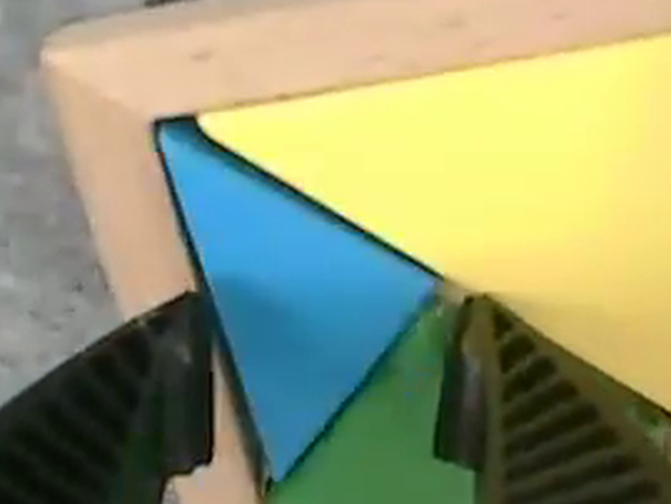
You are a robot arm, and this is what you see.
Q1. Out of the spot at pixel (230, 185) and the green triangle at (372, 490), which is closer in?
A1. That would be the spot at pixel (230, 185).

